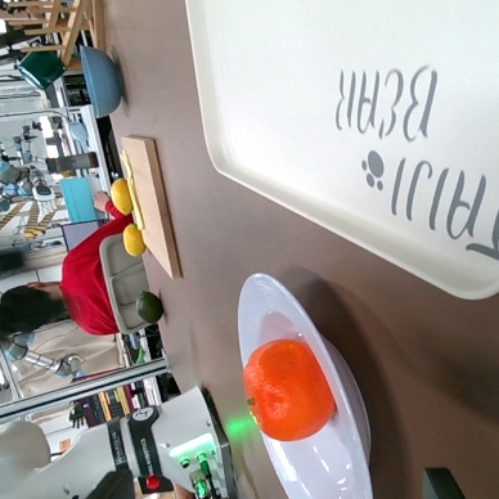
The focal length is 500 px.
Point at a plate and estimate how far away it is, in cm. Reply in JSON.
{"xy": [323, 472], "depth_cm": 39.9}
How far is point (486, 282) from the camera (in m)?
0.193
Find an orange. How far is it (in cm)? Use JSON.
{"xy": [291, 401], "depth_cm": 33.7}
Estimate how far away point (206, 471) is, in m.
0.863
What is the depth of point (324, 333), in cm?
37.0
